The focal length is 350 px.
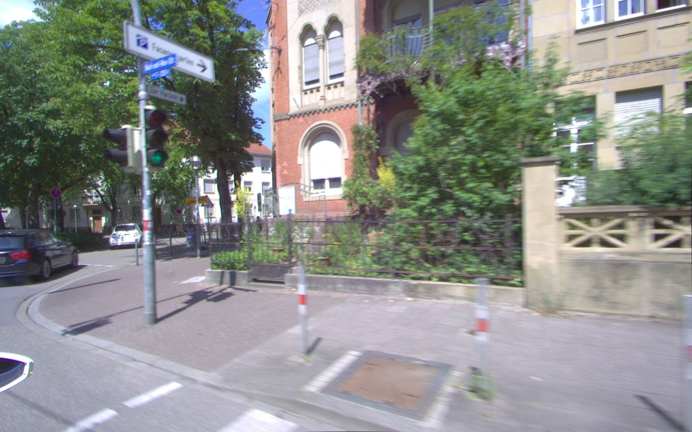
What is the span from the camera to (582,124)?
534cm

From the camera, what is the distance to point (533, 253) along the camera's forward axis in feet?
16.3

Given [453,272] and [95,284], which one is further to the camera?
[95,284]

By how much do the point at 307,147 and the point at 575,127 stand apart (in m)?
9.84

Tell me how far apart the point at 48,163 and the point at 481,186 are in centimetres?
2259

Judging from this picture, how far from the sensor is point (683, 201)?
4.28 metres

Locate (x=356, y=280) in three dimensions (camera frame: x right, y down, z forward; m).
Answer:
(0.19, 0.98, 6.25)

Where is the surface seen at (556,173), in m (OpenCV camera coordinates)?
(2.86, -0.65, 4.81)

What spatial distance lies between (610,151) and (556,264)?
6.64m

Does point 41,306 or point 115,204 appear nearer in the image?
point 41,306

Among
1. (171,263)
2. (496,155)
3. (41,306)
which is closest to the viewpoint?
(496,155)

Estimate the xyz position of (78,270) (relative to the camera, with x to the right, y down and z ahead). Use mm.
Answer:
(-8931, 1527, 11776)

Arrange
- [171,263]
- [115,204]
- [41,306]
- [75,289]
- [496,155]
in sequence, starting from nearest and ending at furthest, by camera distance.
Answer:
[496,155]
[41,306]
[75,289]
[171,263]
[115,204]

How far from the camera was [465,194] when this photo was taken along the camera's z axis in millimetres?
5678

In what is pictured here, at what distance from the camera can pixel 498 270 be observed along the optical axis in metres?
5.50

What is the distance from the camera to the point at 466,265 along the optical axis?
5.96m

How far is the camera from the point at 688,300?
4.25m

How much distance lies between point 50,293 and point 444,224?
8.82 metres

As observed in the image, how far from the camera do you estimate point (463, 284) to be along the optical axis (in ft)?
18.2

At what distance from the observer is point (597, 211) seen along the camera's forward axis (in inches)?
183

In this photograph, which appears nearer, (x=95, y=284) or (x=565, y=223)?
(x=565, y=223)

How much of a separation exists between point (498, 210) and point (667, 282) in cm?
214

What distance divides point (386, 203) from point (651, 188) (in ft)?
20.5
